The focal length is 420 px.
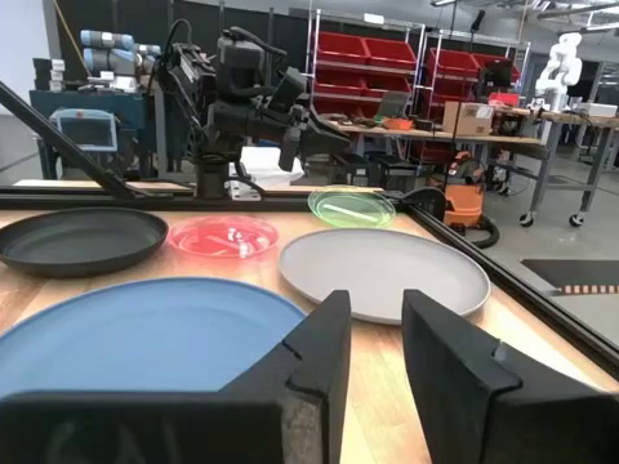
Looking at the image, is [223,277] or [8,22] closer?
[223,277]

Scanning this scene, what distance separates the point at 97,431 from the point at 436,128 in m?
3.559

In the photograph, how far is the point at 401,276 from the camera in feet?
1.723

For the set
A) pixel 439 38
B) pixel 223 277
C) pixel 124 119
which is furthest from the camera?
pixel 439 38

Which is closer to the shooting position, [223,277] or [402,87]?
[223,277]

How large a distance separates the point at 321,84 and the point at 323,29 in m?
0.746

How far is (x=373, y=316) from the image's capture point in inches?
16.03

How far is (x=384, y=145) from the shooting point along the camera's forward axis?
138.44 inches

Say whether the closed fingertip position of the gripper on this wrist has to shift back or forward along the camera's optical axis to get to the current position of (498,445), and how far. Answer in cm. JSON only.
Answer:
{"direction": "back", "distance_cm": 5.4}

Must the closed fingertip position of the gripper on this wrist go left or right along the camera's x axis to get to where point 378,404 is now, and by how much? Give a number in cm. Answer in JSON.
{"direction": "right", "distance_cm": 3.7}

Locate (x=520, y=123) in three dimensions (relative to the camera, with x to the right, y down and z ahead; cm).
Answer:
(186.8, -96.4, 356.4)

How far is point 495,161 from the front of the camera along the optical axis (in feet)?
12.750

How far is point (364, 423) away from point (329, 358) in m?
0.267

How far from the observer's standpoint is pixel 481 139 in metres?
3.240

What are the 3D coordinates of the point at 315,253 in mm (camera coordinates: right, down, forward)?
(9, 29, 572)

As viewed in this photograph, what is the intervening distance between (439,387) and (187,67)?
0.773 meters

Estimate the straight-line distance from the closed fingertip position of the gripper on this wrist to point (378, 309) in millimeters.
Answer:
341

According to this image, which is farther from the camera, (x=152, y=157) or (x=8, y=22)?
(x=8, y=22)

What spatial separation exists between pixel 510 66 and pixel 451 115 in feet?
6.523

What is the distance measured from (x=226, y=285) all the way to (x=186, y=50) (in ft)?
1.692

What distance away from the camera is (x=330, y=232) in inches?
24.77

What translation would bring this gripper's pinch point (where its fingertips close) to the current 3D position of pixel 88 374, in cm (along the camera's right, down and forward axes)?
(-18.9, 9.2, 22.5)

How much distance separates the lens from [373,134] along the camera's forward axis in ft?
10.391

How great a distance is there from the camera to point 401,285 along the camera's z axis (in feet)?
1.641

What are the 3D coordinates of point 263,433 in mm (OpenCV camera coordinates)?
(-4, 17, 35)

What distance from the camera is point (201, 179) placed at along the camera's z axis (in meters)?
0.724

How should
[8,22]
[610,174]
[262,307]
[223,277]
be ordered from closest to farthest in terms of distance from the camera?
[262,307]
[223,277]
[8,22]
[610,174]
